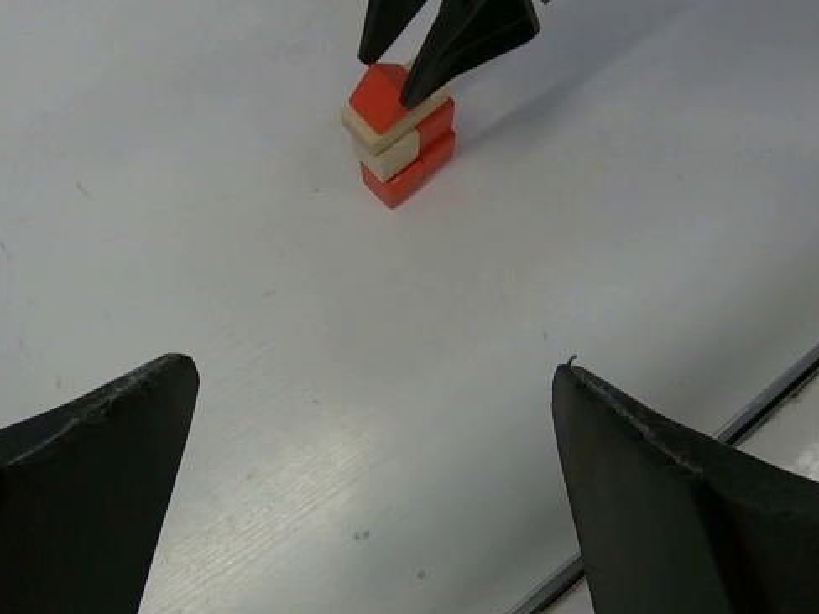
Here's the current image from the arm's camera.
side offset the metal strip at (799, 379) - 25.5 centimetres right
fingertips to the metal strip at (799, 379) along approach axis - 14.0 centimetres
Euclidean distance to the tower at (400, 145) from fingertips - 26.4 centimetres
